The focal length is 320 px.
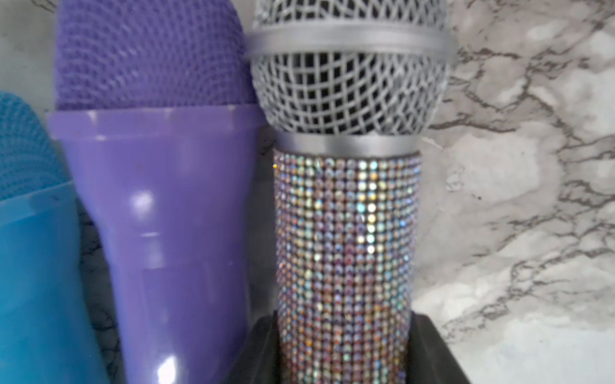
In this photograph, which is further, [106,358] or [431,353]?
[106,358]

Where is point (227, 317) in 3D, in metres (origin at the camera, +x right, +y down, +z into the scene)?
(-0.021, 0.032, 0.094)

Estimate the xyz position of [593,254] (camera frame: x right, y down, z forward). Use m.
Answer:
(0.103, 0.021, 0.109)

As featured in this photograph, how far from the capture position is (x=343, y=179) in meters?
0.070

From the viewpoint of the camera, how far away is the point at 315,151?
0.070 m

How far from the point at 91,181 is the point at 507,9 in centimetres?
12.7

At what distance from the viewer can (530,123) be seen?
0.102m

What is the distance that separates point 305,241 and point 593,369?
0.126 metres

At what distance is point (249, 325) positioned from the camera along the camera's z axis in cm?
10.3

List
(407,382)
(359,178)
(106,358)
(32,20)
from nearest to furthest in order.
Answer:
(359,178), (407,382), (32,20), (106,358)

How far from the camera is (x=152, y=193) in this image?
0.075 m

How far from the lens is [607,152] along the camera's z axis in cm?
10.1

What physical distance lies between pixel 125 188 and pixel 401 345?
0.074 meters

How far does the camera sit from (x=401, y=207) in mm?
74

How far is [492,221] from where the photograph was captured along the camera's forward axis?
0.361 feet

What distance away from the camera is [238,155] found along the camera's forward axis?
0.083 meters

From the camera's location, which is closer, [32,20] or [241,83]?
[241,83]

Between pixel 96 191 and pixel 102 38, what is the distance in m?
0.031

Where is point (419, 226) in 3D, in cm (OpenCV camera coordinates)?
(4.0, 1.1, 11.3)

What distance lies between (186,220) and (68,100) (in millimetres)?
34

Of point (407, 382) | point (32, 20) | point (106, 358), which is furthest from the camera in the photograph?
point (106, 358)

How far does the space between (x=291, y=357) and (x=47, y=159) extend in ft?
0.292

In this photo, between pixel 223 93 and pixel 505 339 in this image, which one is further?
pixel 505 339
